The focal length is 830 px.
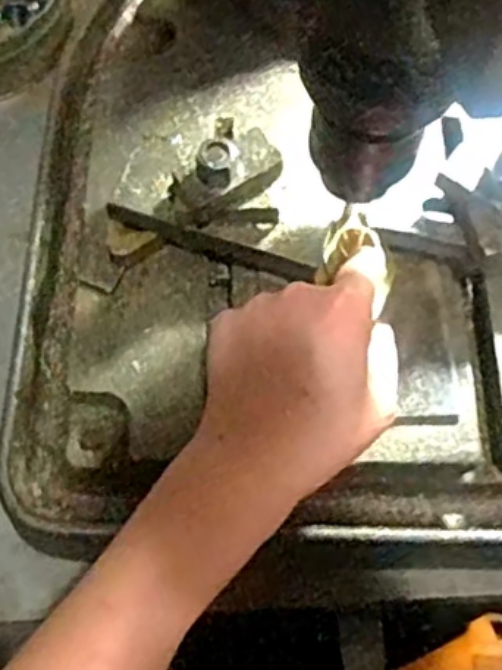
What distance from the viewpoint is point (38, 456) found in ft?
1.527

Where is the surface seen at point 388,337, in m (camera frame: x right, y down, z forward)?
(0.066, 0.001, 0.405)

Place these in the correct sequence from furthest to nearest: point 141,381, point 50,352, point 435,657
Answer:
point 435,657 > point 50,352 > point 141,381

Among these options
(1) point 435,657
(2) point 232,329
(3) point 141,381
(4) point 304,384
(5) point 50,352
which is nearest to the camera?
(4) point 304,384

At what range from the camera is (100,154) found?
19.85 inches

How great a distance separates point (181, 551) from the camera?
0.325m

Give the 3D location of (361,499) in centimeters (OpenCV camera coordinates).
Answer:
(5.9, 8.7, 45.8)

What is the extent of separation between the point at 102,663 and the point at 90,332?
7.37 inches

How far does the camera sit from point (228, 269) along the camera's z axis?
1.562ft

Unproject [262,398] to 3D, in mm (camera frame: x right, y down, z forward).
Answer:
(4, 26, 346)

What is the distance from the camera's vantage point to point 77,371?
0.447m

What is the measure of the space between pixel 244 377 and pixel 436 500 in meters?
0.163

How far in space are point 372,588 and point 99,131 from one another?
0.312m

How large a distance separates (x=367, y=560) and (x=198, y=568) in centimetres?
18.0

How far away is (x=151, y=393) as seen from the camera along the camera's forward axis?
44.1cm

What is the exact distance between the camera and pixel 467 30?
0.239m

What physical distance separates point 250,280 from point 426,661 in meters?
0.271

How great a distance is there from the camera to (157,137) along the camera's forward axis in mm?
508

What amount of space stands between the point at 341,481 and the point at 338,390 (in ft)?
0.426

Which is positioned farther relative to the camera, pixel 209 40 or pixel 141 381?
pixel 209 40

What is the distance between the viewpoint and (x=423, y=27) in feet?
0.822

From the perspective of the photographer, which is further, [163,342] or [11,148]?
[11,148]

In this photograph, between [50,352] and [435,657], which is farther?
[435,657]
